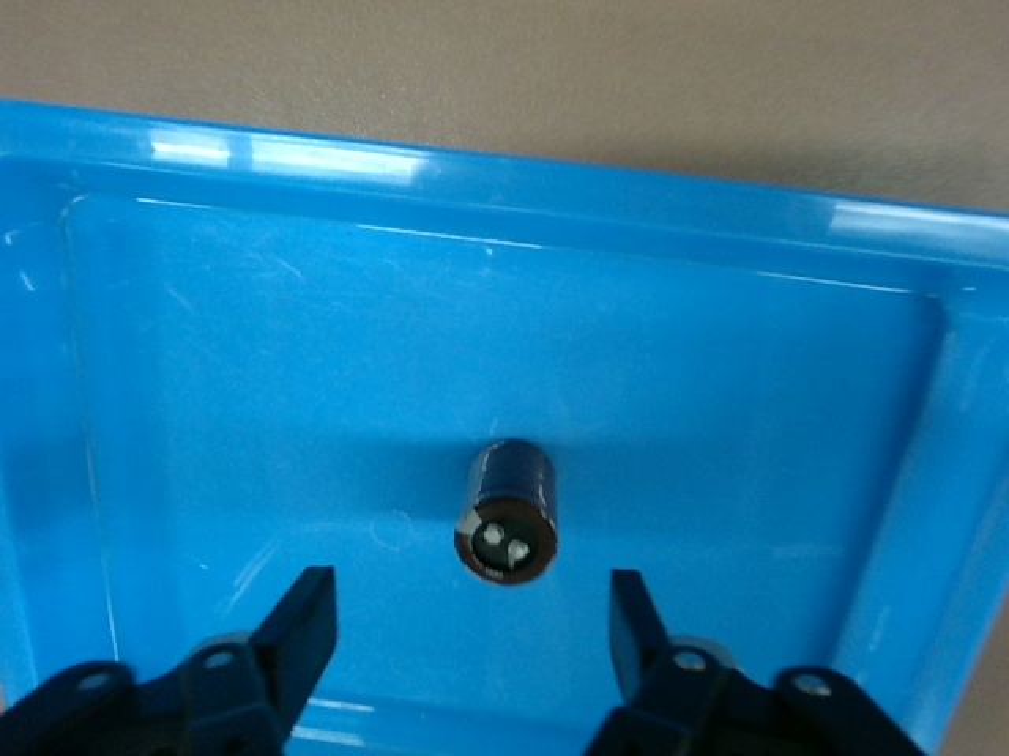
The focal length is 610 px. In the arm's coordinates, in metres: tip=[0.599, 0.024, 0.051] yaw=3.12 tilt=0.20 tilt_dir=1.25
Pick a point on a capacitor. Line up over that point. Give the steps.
Capacitor: at (508, 512)
Where the gripper would land: (477, 582)
Gap right in the picture ≈ 0.010 m
Gap up in the picture ≈ 0.023 m
Picture right, in the arm's axes = (cos(yaw), sin(yaw)) = (cos(3.12), sin(3.12)) = (-1.000, 0.022)
Picture up, in the arm's axes = (-sin(yaw), cos(yaw)) = (-0.022, -1.000)
Move = gap right × picture right + gap up × picture up = 0.010 × (-1.000, 0.022) + 0.023 × (-0.022, -1.000) = (-0.011, -0.023) m
New position = tip + move = (0.599, 0.024) + (-0.011, -0.023) = (0.588, 0.001) m
Distance to move = √((-0.011)² + (-0.023)²) = 0.025 m
Lined up before the move (within 0.02 m)? 0.025 ≥ 0.02, so no
